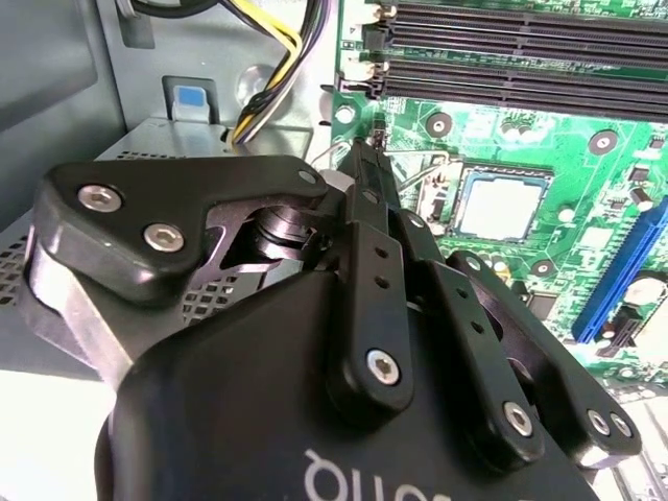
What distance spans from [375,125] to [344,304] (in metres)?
0.132

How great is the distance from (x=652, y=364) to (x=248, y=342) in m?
0.312

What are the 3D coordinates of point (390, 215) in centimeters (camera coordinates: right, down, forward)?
(2.0, -1.1, 13.7)

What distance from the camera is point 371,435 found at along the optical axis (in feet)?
0.212

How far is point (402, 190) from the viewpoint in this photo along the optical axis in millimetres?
213

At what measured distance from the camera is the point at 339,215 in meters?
0.123

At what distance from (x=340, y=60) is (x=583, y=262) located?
0.171 metres

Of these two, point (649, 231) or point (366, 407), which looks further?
point (649, 231)

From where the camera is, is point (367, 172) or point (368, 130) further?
point (368, 130)

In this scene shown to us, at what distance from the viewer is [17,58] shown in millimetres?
144

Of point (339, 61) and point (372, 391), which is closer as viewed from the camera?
point (372, 391)

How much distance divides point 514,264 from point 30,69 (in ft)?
0.794

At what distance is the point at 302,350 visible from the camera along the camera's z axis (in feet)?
0.240

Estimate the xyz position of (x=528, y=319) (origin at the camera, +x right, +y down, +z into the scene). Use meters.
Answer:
(0.056, 0.020, 0.117)

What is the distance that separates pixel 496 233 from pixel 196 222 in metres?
0.175

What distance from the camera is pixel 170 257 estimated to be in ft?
0.234

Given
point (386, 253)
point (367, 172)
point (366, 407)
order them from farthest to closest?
point (367, 172) > point (386, 253) > point (366, 407)

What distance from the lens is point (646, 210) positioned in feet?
0.635

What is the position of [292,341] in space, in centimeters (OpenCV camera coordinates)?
(-0.7, 1.7, 7.4)

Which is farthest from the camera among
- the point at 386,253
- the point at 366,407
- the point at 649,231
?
the point at 649,231

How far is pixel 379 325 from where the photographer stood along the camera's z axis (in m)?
0.077

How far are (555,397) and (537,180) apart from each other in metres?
0.131

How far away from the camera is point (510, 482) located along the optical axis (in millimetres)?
69
